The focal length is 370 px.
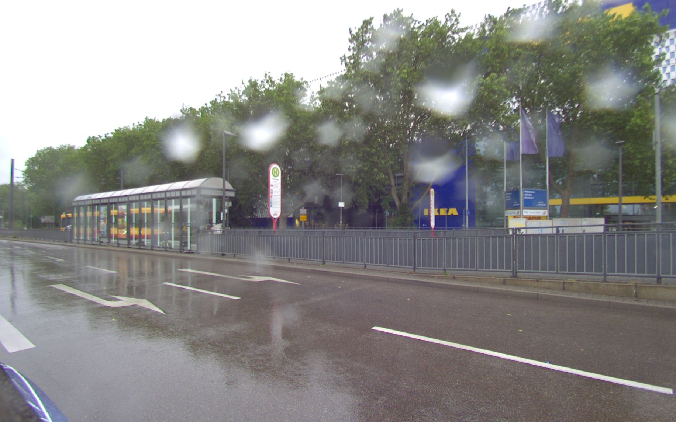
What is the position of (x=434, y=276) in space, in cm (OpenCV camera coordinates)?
(209, 140, 810)

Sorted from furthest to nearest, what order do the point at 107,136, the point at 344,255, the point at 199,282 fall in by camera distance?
the point at 107,136 > the point at 199,282 > the point at 344,255

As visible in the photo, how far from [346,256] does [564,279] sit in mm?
4931

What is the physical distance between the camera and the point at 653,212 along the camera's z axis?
4475 cm

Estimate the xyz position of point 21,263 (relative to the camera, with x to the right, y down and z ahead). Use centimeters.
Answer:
(-1200, 195, 1359)

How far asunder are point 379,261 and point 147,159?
175ft

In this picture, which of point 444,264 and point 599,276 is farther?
point 444,264

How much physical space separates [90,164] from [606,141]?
2813 inches

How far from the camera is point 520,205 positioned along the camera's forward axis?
2986cm

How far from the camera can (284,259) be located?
37.2ft

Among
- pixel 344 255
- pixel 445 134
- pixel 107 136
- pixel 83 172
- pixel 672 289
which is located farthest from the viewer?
pixel 107 136

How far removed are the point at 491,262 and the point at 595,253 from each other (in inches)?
68.2

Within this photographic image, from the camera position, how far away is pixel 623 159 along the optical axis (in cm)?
3342

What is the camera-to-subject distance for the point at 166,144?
181 ft

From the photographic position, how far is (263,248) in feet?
39.5

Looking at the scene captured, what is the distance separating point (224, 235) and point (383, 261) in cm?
695

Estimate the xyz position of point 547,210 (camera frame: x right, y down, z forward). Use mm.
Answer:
(17294, -42, 30892)

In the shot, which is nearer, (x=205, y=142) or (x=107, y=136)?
(x=205, y=142)

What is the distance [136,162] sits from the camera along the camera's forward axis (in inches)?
2221

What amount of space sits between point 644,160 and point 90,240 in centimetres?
3784

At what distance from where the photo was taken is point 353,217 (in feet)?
198

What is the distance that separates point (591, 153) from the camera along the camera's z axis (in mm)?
35279

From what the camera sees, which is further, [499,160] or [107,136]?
[107,136]
